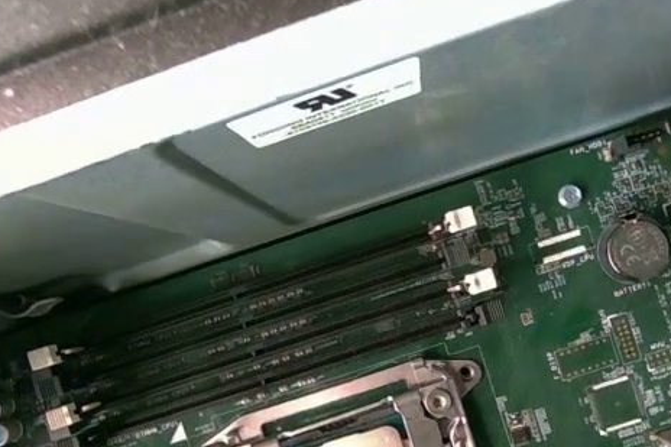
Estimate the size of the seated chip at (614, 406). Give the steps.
Physical size ~ 1.7 cm
Edges: (607, 382), (622, 429)
Size in pixels = sqrt((622 - 607)**2 + (429 - 382)**2) = 49 px
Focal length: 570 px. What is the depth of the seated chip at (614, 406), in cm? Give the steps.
Depth = focal length * physical size / size in pixels = 570 * 1.7 / 49 = 19.8 cm
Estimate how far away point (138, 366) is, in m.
0.200
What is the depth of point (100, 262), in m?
0.174
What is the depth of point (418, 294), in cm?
19.3
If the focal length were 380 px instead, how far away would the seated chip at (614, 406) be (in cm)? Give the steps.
Depth = focal length * physical size / size in pixels = 380 * 1.7 / 49 = 13.2 cm
